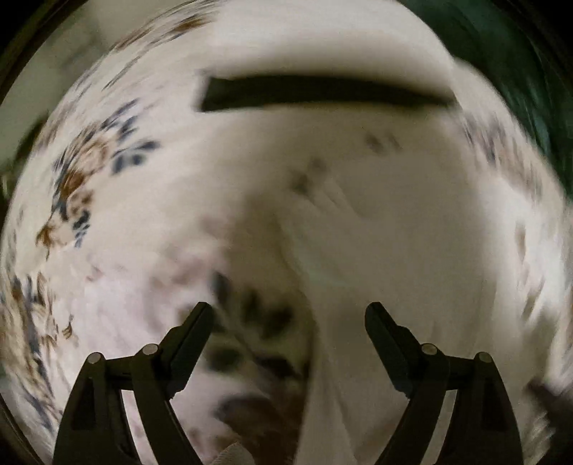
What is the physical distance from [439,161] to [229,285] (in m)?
0.275

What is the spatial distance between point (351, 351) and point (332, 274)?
0.066m

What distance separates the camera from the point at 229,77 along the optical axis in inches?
9.62

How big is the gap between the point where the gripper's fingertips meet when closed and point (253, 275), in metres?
0.052

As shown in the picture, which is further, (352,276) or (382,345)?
(352,276)

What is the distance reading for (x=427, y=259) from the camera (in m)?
0.178

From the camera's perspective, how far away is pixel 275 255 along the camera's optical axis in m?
0.179

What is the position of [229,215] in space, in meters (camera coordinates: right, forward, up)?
(-0.049, 0.187, 0.023)

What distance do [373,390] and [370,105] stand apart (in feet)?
1.036

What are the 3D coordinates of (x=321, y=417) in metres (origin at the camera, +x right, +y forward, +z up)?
(0.030, 0.139, -0.147)

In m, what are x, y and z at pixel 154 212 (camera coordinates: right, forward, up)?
(-0.129, 0.188, 0.030)

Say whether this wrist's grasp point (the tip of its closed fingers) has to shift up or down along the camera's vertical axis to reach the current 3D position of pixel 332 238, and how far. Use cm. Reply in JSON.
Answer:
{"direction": "up", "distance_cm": 3.8}

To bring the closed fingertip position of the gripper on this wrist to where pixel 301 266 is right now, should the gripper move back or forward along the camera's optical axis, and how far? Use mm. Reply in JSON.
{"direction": "forward", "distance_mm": 46}

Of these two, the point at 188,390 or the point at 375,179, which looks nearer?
the point at 188,390

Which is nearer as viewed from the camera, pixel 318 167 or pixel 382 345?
pixel 382 345

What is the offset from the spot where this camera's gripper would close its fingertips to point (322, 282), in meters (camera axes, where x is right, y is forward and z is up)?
(0.030, 0.043, 0.002)

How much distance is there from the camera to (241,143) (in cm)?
20.9

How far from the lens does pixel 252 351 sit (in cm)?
15.7

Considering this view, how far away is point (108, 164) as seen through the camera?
20.7 centimetres

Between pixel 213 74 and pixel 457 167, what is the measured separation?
374mm

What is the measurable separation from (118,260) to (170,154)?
0.417 ft

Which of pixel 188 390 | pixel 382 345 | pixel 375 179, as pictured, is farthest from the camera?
pixel 375 179

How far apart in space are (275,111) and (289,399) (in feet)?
0.949

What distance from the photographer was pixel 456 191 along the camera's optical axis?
0.200 m

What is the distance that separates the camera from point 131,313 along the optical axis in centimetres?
16.3

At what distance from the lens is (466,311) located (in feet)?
0.533

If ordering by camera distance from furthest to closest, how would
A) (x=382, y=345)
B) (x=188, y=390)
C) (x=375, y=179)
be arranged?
(x=375, y=179)
(x=188, y=390)
(x=382, y=345)
